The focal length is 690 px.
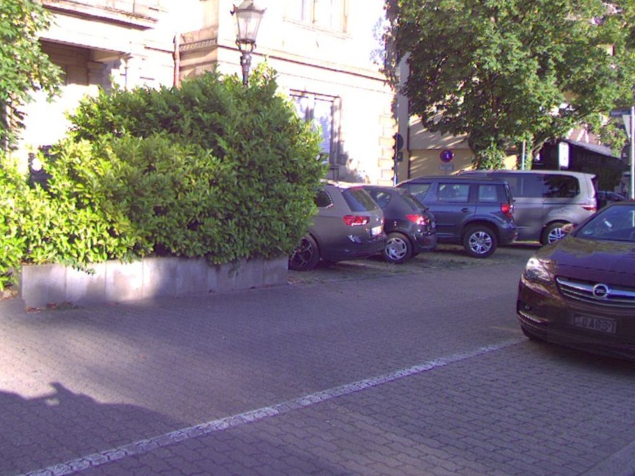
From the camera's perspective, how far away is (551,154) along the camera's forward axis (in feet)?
111

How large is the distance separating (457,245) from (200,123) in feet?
31.7

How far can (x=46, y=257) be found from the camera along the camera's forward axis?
6894 mm

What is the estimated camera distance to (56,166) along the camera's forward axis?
6930 mm

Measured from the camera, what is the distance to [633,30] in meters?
13.2

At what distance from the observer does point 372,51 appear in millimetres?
21000

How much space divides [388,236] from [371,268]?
0.60m

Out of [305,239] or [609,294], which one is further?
[305,239]

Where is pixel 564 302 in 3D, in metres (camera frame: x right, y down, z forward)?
(2.03, 0.51, 6.40)

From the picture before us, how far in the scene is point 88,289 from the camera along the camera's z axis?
284 inches

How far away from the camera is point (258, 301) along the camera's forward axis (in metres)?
8.04

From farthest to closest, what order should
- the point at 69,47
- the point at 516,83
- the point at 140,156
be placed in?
the point at 516,83 > the point at 69,47 > the point at 140,156

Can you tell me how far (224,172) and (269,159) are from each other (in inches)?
30.8

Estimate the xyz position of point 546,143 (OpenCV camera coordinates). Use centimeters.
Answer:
(883, -366, 2953)

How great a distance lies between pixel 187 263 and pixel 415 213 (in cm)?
605

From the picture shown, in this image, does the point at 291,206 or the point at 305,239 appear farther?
the point at 305,239

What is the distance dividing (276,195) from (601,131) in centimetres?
2449

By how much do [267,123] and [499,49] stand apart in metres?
12.8

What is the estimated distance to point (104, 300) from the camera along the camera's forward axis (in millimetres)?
7282

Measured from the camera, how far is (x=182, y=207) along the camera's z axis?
791 cm

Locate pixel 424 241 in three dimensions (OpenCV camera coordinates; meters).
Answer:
(1.88, 0.06, 13.31)

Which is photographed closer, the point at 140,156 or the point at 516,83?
the point at 140,156

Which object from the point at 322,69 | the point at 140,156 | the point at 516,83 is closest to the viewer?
the point at 140,156
